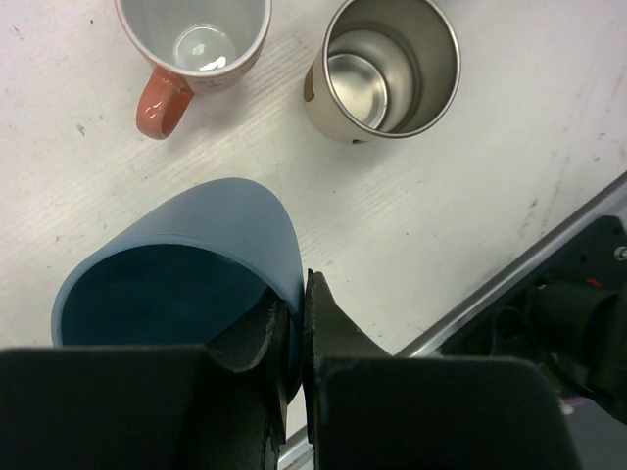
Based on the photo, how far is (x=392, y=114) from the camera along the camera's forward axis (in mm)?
280

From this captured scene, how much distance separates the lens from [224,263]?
7.21 inches

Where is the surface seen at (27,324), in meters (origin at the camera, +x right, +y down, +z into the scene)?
(-0.192, 0.057, 0.249)

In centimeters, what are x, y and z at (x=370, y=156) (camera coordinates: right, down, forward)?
(3.9, -6.2, 28.9)

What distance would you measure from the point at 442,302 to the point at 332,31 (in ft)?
0.727

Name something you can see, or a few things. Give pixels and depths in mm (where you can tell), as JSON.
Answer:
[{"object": "blue cup", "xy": [186, 246]}, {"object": "table", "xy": [489, 176], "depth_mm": 314}]

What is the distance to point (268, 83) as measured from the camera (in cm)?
26.5

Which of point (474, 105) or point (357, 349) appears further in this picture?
point (474, 105)

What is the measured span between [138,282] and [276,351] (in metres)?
0.085

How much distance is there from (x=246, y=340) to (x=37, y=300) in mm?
235

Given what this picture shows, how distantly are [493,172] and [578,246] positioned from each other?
0.344ft

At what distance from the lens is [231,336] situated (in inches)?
3.48

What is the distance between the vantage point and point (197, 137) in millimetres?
259

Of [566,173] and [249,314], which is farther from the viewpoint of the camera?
[566,173]

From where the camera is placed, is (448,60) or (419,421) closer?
(419,421)

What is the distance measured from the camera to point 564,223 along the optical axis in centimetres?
33.7

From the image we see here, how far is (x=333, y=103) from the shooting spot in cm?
19.9

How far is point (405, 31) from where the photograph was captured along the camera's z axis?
0.228m
